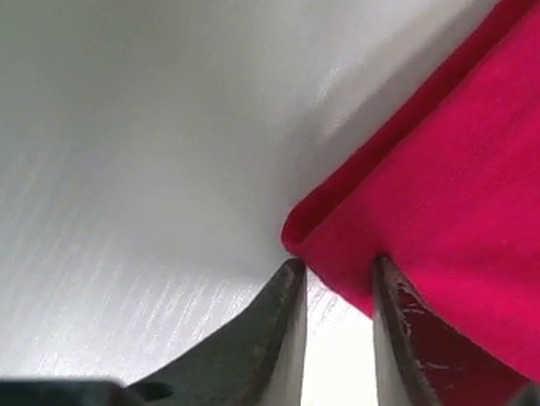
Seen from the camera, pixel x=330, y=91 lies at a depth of 0.140 meters.
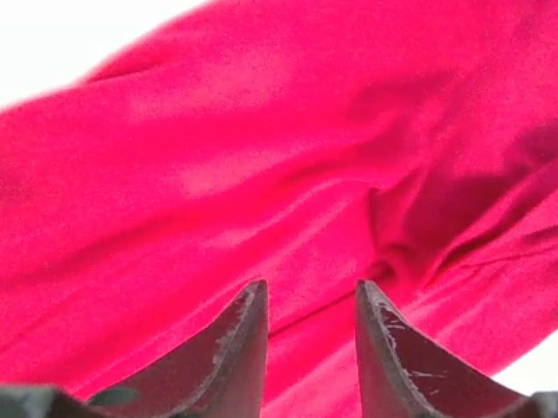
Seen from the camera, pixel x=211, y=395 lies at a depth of 0.072 meters.
